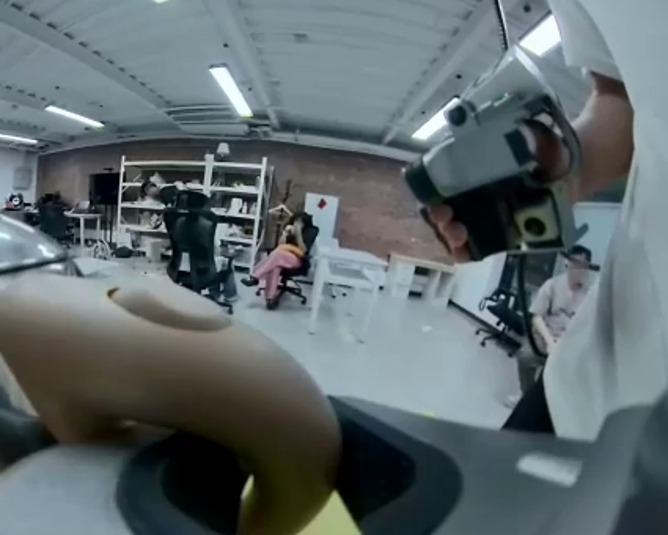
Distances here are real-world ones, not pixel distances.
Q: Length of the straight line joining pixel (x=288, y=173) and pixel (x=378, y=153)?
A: Approximately 159 centimeters
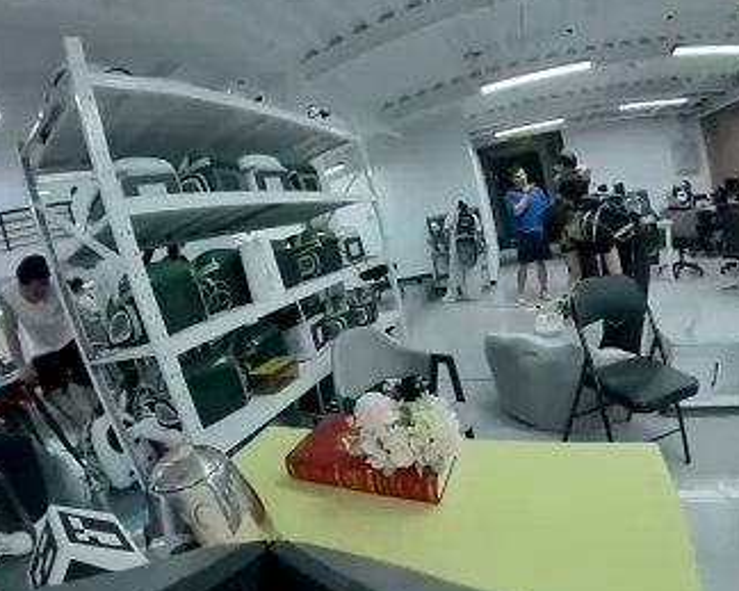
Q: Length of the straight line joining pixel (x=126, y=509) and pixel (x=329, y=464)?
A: Approximately 141 centimeters
